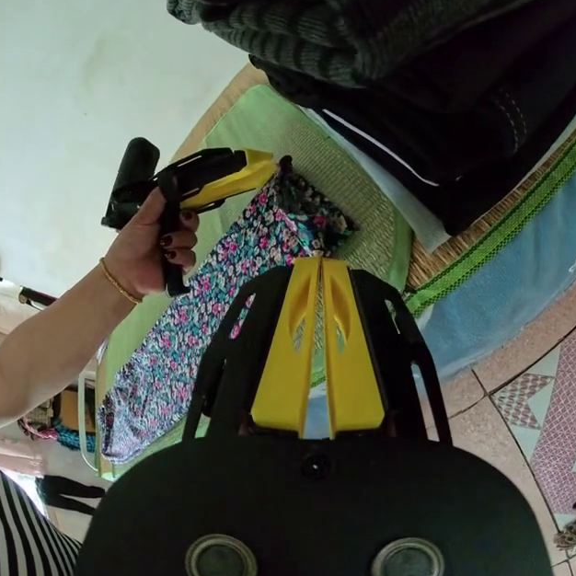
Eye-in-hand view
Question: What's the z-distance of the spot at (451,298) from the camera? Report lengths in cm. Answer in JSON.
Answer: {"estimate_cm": 17.8}

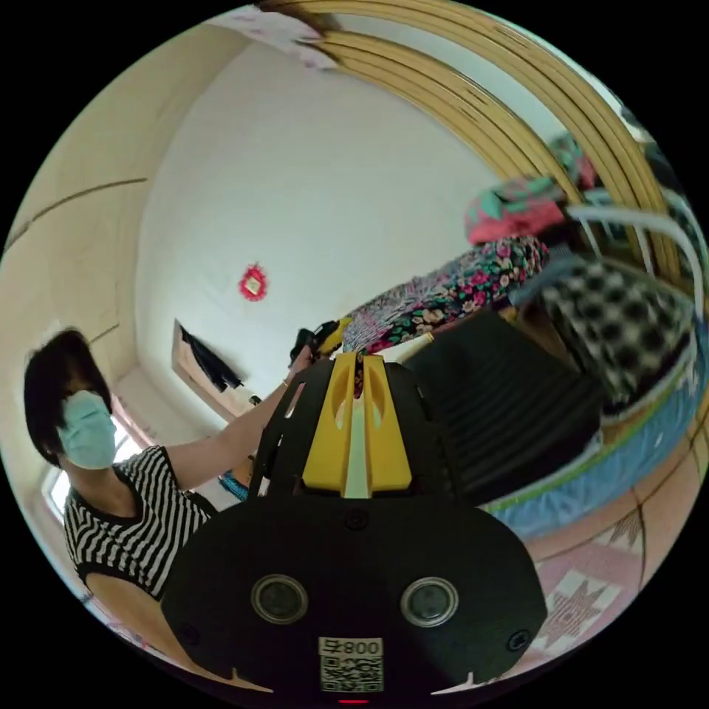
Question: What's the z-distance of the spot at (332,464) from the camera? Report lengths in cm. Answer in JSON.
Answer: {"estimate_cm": 6.4}

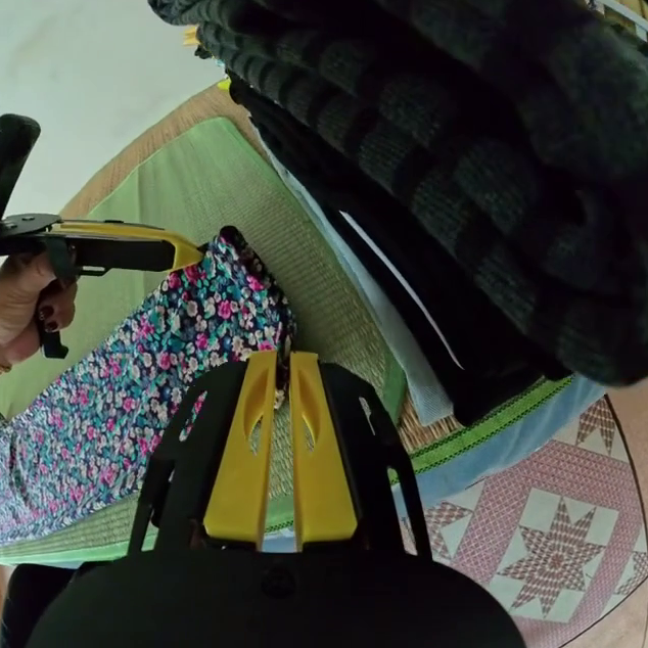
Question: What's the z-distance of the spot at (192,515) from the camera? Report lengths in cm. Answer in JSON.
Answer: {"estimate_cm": 5.2}

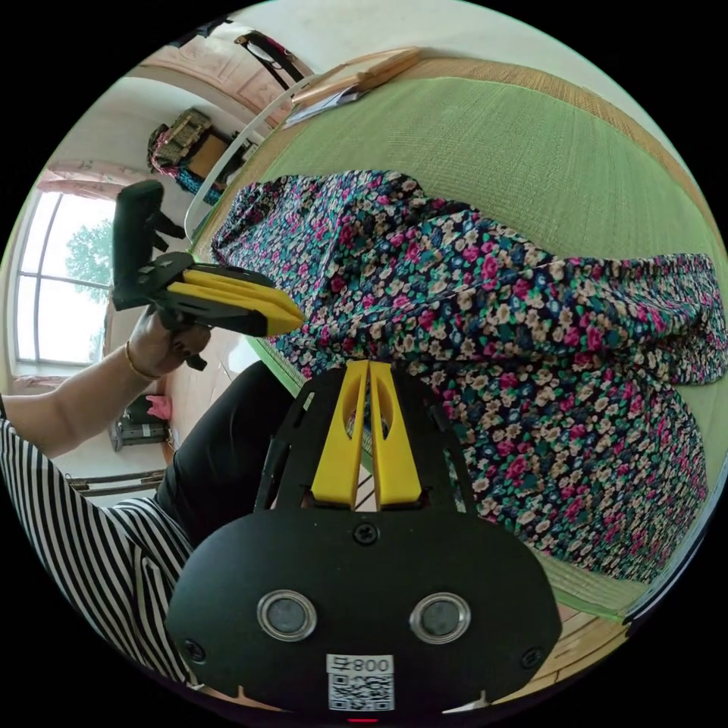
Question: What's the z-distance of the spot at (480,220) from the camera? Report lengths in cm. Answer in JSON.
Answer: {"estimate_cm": 14.1}

